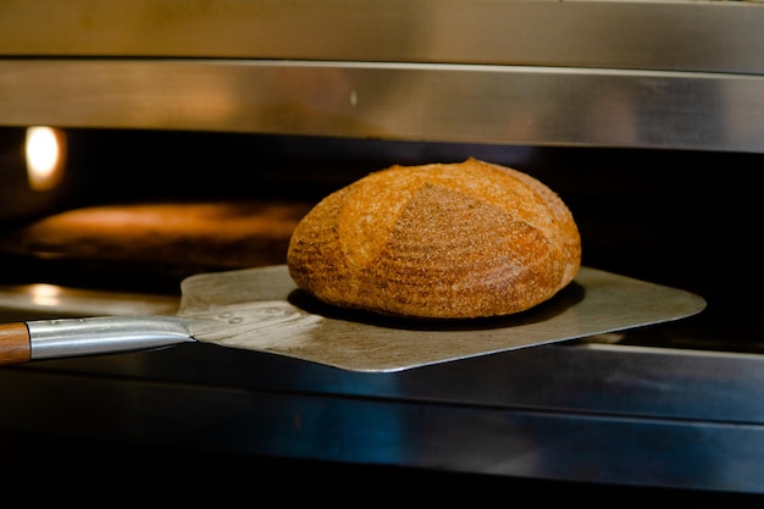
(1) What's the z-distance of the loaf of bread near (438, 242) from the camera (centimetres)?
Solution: 88.8cm.
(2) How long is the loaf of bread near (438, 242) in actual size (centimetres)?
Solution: 22.0cm.
